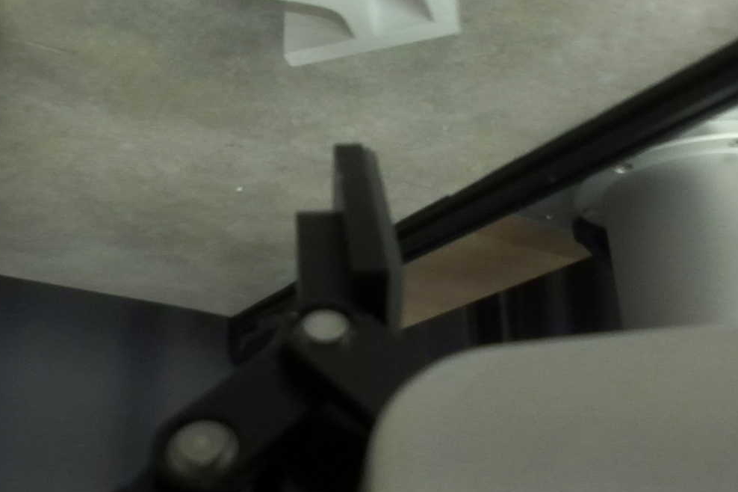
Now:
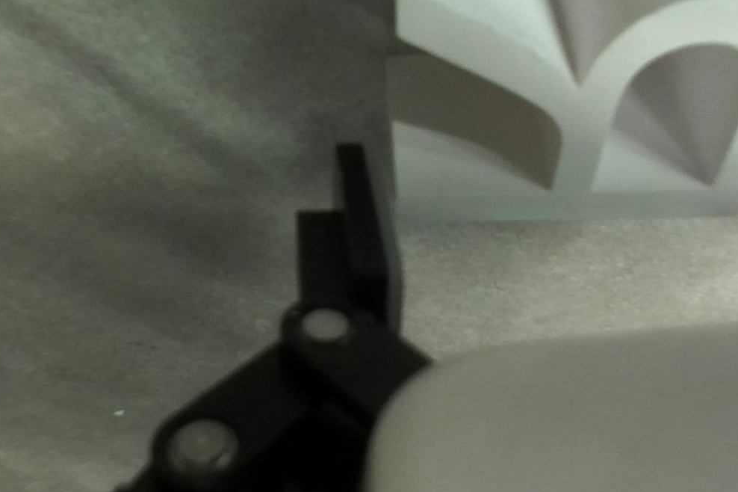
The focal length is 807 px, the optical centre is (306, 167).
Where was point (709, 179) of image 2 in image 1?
[430, 17]
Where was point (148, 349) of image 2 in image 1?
[237, 147]
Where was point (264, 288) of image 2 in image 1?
[286, 101]
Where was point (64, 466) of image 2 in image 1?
[222, 227]
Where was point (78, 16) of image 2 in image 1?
out of view
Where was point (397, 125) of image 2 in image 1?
[287, 13]
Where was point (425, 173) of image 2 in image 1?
[296, 40]
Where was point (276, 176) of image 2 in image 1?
[260, 39]
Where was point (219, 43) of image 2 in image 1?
out of view
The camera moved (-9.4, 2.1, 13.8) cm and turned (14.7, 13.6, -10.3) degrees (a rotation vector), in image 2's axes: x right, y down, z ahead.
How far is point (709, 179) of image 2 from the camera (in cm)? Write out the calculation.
Same point in image 1: (430, 17)
Lens distortion: small
Corrected for the turn = (430, 17) rotated by (-14.7, -13.6, 10.3) degrees = (243, 233)
Parallax in x = 243 − 709 = -466 px
Pixels from centre = 243 − 306 = -63 px
Depth = (focal length × move right − pixels from centre × move ahead) / parallax = (807 × (-9.4) − (-63) × 13.8) / (-466) = (-7585.8 − (-869.4)) / (-466) = -6716.4 / (-466) = 14.4 cm
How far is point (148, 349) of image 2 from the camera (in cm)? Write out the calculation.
Same point in image 1: (237, 147)
Lens distortion: small
Corrected for the turn = (237, 147) rotated by (-14.7, -13.6, 10.3) degrees = (17, 330)
Parallax in x = 17 − 148 = -131 px
Pixels from centre = 17 − 306 = -289 px
Depth = (focal length × move right − pixels from centre × move ahead) / parallax = (807 × (-9.4) − (-289) × 13.8) / (-131) = (-7585.8 − (-3988.2)) / (-131) = -3597.6 / (-131) = 27.5 cm
